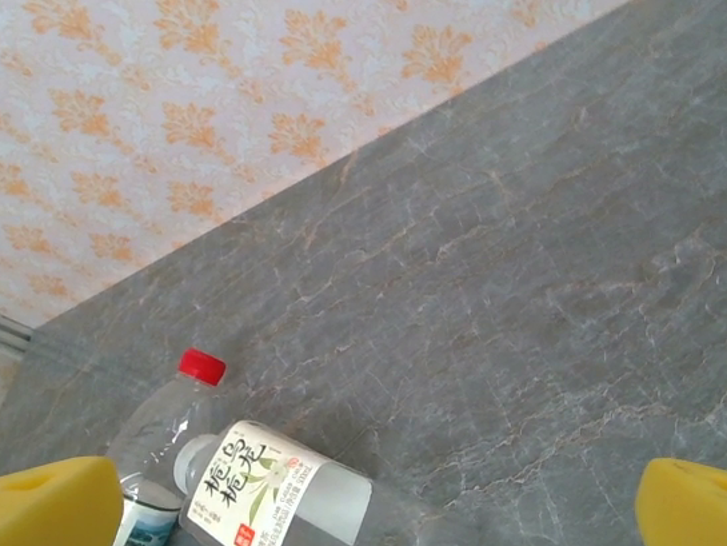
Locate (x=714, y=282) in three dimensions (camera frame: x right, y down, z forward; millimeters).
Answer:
(162, 4, 234)

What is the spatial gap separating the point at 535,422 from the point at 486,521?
5.2cm

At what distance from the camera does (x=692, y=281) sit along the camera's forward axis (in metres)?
0.24

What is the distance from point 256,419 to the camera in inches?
14.54

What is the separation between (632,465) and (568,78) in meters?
0.26

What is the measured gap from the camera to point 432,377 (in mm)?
300

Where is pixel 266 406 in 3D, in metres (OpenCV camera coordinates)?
(-0.069, 0.095, 0.371)

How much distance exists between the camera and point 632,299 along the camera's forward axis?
25.3cm

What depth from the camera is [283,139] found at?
0.48 metres

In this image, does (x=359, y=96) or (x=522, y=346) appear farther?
(x=359, y=96)

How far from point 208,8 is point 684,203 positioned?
1.126 feet

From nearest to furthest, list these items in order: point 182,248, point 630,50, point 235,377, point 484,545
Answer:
point 484,545 < point 630,50 < point 235,377 < point 182,248

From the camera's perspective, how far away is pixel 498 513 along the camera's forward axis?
9.40 inches

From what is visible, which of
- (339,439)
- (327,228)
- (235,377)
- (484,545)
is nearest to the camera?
(484,545)

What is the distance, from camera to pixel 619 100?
32.2cm

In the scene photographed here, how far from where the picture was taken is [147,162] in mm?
506

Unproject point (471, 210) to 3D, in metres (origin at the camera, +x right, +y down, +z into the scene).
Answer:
(0.073, -0.042, 0.349)

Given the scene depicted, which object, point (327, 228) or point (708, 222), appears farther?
point (327, 228)

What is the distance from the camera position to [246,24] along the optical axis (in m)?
0.40

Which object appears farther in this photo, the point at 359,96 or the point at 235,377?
the point at 359,96

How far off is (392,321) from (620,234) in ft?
0.48

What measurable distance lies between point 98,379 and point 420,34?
45.6cm

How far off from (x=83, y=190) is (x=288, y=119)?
0.787ft
